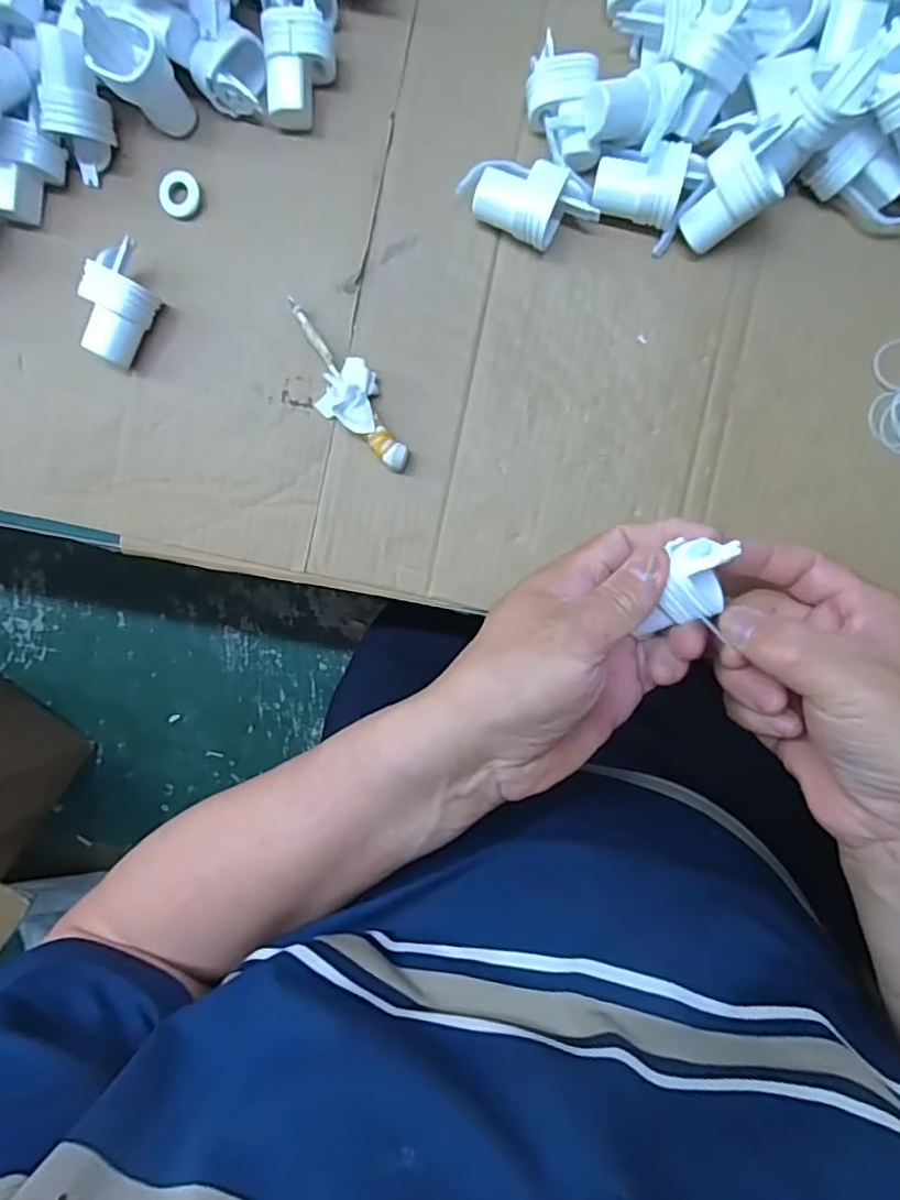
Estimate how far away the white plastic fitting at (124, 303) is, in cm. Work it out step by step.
Edges: (126, 237), (127, 370)
Actual span ≈ 7.3 cm
Apparent span = √((127 − 126)² + (370 − 237)²) = 133 px
Focal length ≈ 610 px
Distance = focal length × actual span ÷ apparent span = 610 × 7.3 ÷ 133 = 33.5 cm
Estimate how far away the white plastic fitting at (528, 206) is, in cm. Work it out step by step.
Edges: (479, 164), (596, 222)
Actual span ≈ 6.9 cm
Apparent span = √((596 − 479)² + (222 − 164)²) = 131 px
Distance = focal length × actual span ÷ apparent span = 610 × 6.9 ÷ 131 = 32.1 cm
